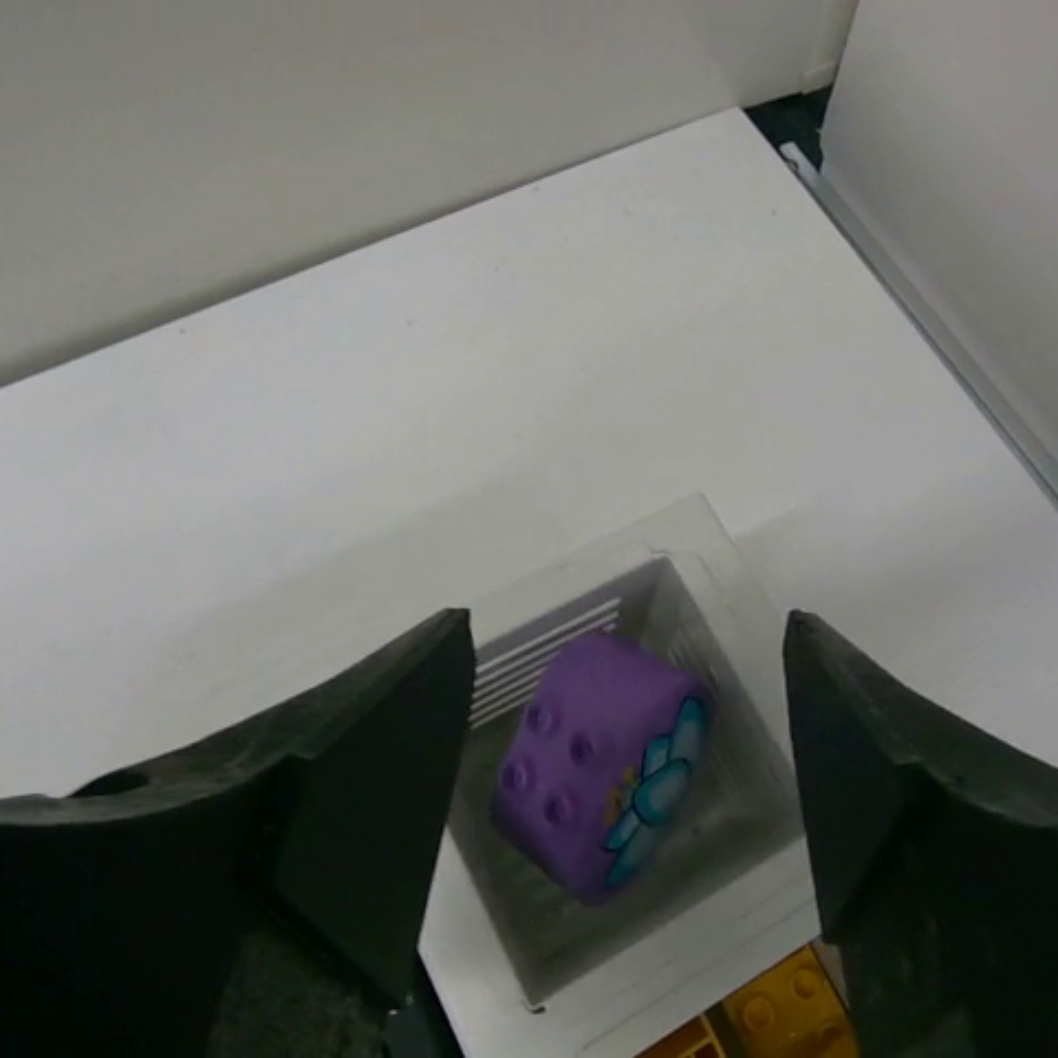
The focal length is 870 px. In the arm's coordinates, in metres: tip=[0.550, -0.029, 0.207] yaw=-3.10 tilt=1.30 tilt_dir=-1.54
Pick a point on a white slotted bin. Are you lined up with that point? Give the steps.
White slotted bin: pixel (538, 975)
Going straight down, the gripper lands at: (623, 718)
Gap right in the picture ≈ -0.017 m
Gap up in the picture ≈ -0.057 m
Picture right, in the arm's axes = (cos(yaw), sin(yaw)) = (cos(-3.10), sin(-3.10)) = (-0.999, -0.042)
Picture up, in the arm's axes = (-sin(yaw), cos(yaw)) = (0.042, -0.999)
Move = gap right × picture right + gap up × picture up = -0.017 × (-0.999, -0.042) + (-0.057) × (0.042, -0.999) = (0.015, 0.058) m
Goal = tip + move = (0.550, -0.029) + (0.015, 0.058) = (0.565, 0.029) m
Length of the move = √(0.015² + 0.058²) = 0.060 m
Lined up (within 0.02 m)? 0.060 ≥ 0.02, so no
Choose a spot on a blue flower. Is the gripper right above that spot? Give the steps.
Blue flower: pixel (646, 805)
Going straight down, the gripper lands at: (623, 718)
Gap right in the picture ≈ 0.006 m
Gap up in the picture ≈ -0.019 m
Picture right, in the arm's axes = (cos(yaw), sin(yaw)) = (cos(-3.10), sin(-3.10)) = (-0.999, -0.042)
Picture up, in the arm's axes = (-sin(yaw), cos(yaw)) = (0.042, -0.999)
Move = gap right × picture right + gap up × picture up = 0.006 × (-0.999, -0.042) + (-0.019) × (0.042, -0.999) = (-0.007, 0.019) m
Goal = tip + move = (0.550, -0.029) + (-0.007, 0.019) = (0.543, -0.010) m
Length of the move = √((-0.007)² + 0.019²) = 0.02025 m
Lined up (within 0.02 m)? 0.02025 ≥ 0.02, so no
